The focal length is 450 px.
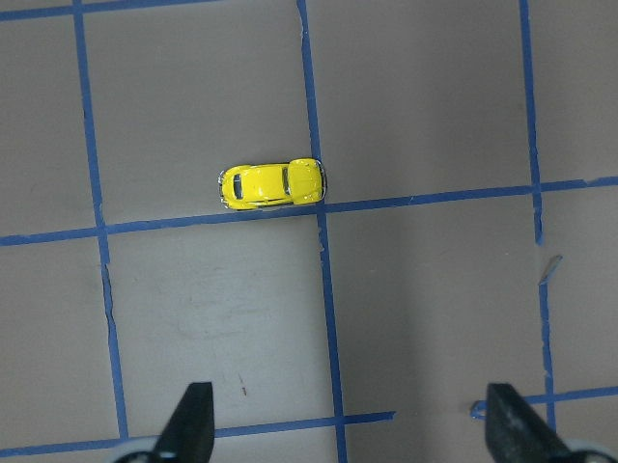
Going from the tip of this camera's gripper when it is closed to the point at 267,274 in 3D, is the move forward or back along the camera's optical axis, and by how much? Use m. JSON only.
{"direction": "forward", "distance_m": 0.338}

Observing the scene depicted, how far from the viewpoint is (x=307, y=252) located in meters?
0.498

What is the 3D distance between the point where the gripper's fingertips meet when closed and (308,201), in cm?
32.6

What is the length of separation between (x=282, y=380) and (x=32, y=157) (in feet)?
1.205

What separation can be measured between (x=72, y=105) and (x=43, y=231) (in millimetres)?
141

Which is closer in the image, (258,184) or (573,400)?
(258,184)

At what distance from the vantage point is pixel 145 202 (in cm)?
49.1

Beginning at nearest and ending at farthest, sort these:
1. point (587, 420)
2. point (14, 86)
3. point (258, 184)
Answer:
point (258, 184) < point (14, 86) < point (587, 420)

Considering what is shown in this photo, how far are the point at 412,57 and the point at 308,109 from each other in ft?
0.419

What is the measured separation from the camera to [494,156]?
0.498 meters

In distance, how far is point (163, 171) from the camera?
490 mm

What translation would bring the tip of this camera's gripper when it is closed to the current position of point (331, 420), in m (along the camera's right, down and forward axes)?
(0.010, 0.154, 0.346)

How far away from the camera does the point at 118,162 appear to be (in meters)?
0.488

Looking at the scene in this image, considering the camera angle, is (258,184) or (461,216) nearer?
(258,184)

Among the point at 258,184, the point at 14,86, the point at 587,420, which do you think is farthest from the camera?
the point at 587,420

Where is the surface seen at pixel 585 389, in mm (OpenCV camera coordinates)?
(314, 179, 512)

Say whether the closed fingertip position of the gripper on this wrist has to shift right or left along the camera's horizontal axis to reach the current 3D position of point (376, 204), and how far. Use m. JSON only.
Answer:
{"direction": "right", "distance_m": 0.059}

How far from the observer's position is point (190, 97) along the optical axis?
487mm

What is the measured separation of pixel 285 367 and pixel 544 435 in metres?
0.412

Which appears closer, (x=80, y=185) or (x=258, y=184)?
(x=258, y=184)

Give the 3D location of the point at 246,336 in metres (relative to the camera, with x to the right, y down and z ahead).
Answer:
(-0.072, 0.115, 0.500)

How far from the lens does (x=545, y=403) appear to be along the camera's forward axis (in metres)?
0.511

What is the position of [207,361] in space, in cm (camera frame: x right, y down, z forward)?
(-11.7, 14.3, 50.0)

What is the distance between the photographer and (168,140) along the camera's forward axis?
1.604ft

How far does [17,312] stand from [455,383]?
0.494 m

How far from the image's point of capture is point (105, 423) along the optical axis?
0.500m

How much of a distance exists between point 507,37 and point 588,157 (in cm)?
16.2
